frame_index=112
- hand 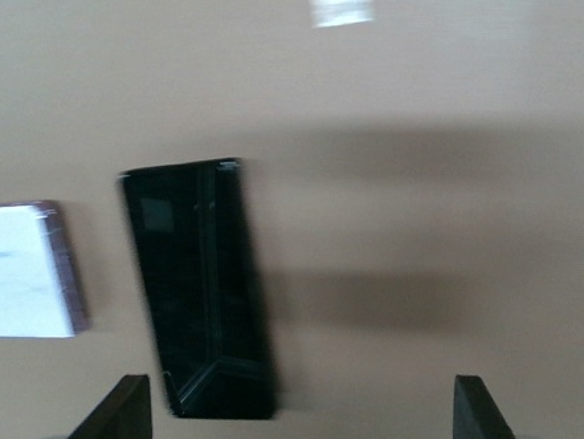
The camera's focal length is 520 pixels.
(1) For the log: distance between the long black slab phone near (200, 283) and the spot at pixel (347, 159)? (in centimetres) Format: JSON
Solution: {"estimate_cm": 11.1}
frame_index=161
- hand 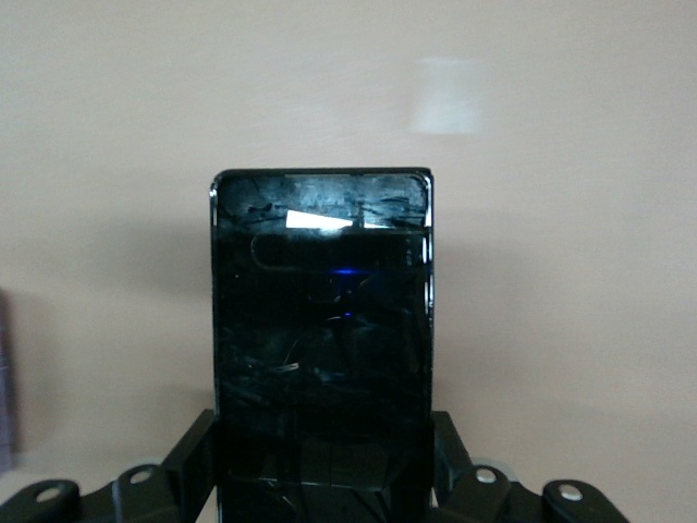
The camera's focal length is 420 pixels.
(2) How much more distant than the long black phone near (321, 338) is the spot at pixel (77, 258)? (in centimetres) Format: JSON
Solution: {"estimate_cm": 5.0}
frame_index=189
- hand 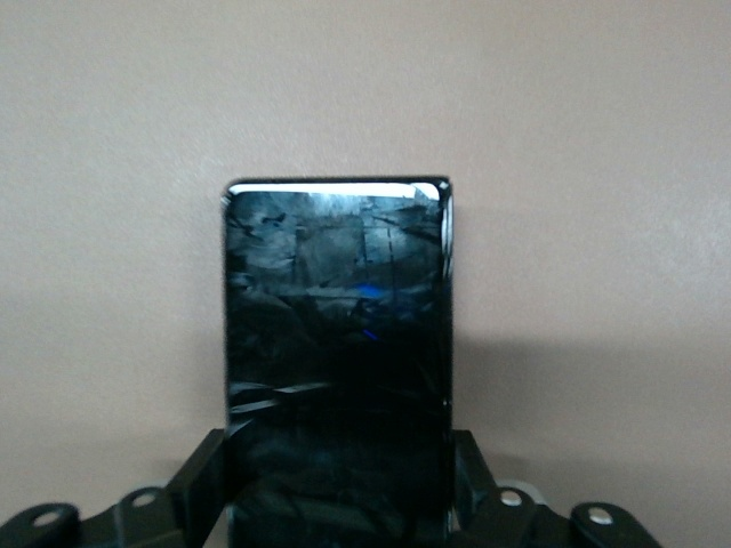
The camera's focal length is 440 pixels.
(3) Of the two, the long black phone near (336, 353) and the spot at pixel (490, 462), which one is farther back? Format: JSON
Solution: {"estimate": "spot at pixel (490, 462)"}
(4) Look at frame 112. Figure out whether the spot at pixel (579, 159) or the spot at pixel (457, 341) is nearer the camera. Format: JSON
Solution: {"estimate": "spot at pixel (579, 159)"}
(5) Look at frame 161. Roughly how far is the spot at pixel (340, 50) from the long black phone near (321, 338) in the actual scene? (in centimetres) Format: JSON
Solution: {"estimate_cm": 11.6}
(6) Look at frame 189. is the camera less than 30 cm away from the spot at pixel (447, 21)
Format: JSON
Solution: {"estimate": true}
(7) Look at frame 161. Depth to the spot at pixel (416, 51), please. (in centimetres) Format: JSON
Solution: {"estimate_cm": 17.1}
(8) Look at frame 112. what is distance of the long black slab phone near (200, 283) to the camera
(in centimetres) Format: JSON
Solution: {"estimate_cm": 30.2}
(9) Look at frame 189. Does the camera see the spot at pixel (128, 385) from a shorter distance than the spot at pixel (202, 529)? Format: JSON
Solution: {"estimate": false}
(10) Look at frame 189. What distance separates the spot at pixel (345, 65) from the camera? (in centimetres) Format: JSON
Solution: {"estimate_cm": 16.0}
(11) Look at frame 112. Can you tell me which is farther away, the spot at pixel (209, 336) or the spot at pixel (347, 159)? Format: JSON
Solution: {"estimate": "spot at pixel (209, 336)"}
